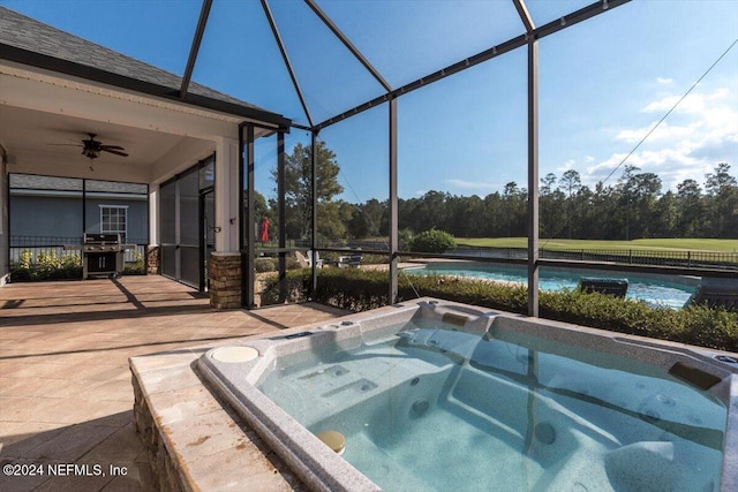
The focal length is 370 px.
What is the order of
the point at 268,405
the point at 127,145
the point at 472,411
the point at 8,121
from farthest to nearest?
the point at 127,145, the point at 8,121, the point at 472,411, the point at 268,405

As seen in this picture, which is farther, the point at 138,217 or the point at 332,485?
the point at 138,217

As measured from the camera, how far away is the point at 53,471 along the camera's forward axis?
1.65m

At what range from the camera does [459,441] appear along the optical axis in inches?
72.6

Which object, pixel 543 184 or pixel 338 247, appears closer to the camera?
pixel 543 184

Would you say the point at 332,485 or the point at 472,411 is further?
the point at 472,411

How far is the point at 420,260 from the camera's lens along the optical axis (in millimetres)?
5430

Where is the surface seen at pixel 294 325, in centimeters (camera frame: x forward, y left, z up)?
(423, 86, -92)

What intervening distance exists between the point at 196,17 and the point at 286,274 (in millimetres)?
3321

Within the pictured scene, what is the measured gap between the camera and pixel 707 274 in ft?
7.61

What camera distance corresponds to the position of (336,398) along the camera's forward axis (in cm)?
224

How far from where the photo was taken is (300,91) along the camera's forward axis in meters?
5.08

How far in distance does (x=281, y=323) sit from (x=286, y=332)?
5.63 feet

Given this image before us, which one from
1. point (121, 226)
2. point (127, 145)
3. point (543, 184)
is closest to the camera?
point (543, 184)

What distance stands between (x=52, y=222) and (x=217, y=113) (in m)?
11.7

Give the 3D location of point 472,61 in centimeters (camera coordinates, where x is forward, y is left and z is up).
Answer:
(350, -99, 177)

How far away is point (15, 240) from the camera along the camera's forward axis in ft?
37.2

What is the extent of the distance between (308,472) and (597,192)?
4991 millimetres

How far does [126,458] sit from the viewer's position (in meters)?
1.75

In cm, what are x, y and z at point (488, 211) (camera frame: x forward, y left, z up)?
(670, -219, 64)

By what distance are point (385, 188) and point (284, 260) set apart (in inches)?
74.3

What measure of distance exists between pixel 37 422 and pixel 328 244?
3.99 m

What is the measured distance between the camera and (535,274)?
310 cm
